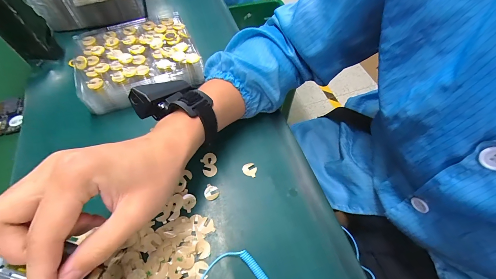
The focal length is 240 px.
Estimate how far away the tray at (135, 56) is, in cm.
37.4
